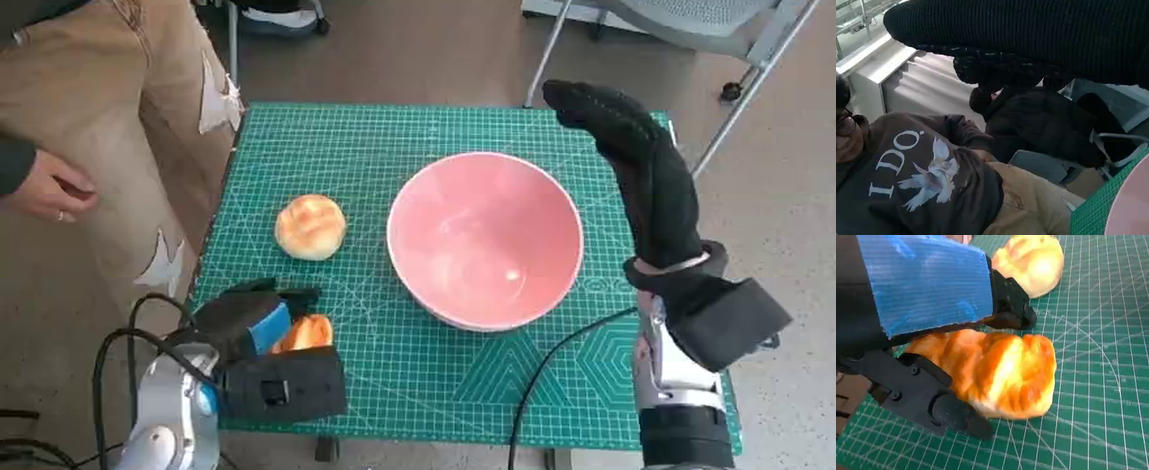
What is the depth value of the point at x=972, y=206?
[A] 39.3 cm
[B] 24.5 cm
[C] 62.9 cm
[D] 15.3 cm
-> C
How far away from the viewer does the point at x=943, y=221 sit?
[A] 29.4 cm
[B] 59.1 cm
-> B
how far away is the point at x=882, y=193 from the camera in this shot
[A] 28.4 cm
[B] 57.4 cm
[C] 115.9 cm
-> B
